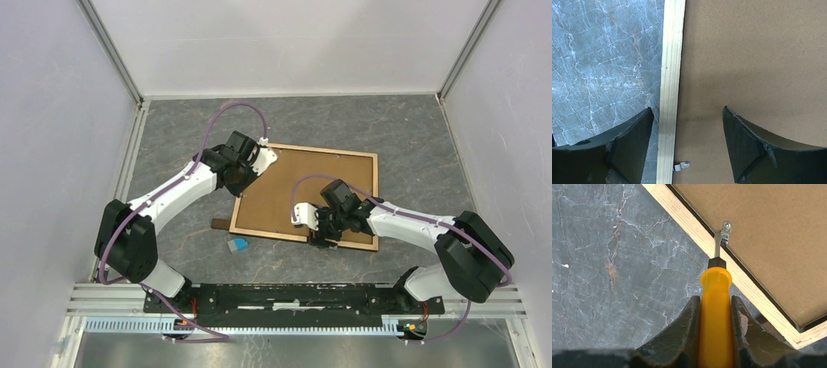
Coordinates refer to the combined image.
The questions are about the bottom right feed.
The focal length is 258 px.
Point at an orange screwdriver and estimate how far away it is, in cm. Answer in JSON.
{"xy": [716, 325], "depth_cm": 11.4}
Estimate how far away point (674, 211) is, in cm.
20.8
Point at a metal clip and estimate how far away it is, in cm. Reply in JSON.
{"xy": [723, 233], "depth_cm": 21.7}
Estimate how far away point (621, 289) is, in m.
0.282
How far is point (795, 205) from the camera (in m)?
0.196
